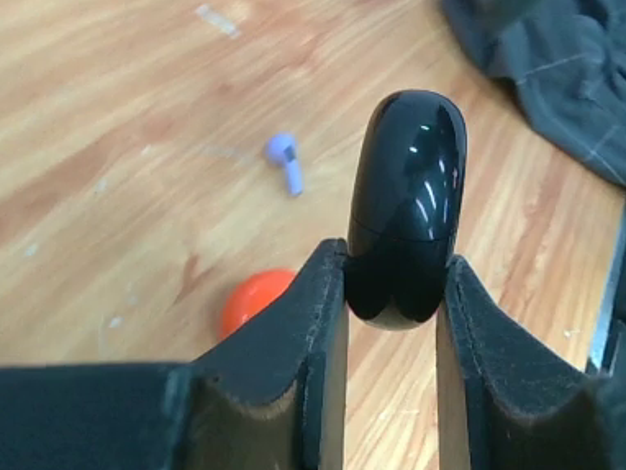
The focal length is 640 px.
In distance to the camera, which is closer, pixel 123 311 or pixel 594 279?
pixel 123 311

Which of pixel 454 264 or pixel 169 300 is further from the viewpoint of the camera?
pixel 169 300

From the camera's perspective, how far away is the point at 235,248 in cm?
29.4

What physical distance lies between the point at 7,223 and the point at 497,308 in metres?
0.206

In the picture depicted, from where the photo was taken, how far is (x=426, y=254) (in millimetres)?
111

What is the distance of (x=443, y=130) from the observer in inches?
4.66

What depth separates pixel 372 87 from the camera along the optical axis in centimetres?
40.1

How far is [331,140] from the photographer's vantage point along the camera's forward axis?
14.15 inches

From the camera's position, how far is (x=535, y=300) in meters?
0.379

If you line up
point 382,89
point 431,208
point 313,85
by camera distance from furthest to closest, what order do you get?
point 382,89, point 313,85, point 431,208

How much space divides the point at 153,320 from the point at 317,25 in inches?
8.98

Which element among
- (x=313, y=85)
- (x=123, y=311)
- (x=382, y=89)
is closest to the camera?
(x=123, y=311)

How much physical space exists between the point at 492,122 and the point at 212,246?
0.837ft

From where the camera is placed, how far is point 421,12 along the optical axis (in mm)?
478

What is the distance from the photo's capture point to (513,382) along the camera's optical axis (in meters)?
0.073

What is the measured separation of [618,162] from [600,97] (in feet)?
0.192

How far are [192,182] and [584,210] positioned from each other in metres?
0.300

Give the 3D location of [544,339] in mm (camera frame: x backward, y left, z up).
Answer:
(-366, -136, -62)

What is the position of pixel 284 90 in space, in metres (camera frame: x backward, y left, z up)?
(-0.359, 0.016, 0.081)

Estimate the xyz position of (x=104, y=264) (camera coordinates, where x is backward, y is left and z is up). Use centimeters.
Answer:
(-26.2, 8.0, -1.1)

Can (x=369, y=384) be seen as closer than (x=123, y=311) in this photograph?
No

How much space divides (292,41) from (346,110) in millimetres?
53

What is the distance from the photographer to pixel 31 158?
268mm
